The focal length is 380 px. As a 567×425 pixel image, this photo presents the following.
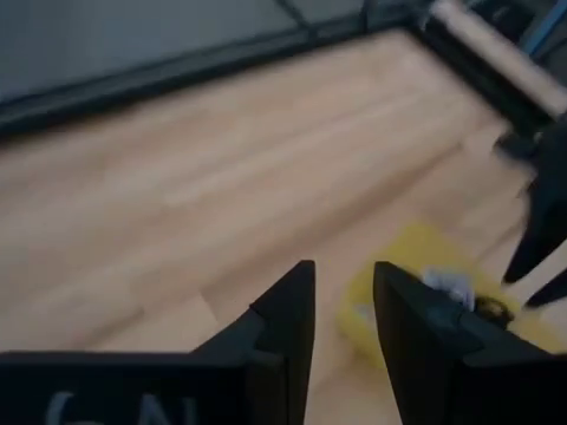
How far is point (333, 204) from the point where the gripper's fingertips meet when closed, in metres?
0.357

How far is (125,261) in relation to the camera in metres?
0.391

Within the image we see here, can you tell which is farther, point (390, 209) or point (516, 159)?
point (390, 209)

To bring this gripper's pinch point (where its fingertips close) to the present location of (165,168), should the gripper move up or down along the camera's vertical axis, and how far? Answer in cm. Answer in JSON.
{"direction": "up", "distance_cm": 7.1}

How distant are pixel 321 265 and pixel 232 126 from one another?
0.217 m

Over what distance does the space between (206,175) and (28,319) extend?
0.719 ft

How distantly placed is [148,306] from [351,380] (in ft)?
0.677

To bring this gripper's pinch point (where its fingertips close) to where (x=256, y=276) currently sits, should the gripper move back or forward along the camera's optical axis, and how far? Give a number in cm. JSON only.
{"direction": "forward", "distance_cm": 29.3}

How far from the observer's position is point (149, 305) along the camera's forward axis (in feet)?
1.220

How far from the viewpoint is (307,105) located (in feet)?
1.789

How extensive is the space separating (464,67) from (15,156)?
26.07 inches

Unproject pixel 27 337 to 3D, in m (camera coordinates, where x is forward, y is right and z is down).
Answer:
(0.343, -0.219, 0.107)

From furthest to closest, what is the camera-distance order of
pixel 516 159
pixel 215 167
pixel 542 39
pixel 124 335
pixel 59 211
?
pixel 542 39 > pixel 215 167 > pixel 59 211 > pixel 124 335 > pixel 516 159

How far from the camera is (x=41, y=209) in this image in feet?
1.330

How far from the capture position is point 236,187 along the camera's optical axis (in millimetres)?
455

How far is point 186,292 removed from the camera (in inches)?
15.10

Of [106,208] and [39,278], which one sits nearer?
[39,278]

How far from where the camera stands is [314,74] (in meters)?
0.582

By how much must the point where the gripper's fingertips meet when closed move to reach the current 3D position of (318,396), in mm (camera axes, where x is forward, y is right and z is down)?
(242, 14, 150)

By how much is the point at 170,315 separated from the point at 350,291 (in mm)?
183

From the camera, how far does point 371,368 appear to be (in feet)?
1.210

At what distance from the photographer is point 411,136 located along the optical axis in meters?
0.546

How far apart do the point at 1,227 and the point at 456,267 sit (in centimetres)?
45.3

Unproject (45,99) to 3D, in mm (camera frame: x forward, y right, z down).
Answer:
(465, -276, -131)

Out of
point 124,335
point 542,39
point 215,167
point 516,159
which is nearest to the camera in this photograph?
point 516,159

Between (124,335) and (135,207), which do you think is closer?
(124,335)

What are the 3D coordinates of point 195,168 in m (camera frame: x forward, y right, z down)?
(0.460, -0.103, -0.052)
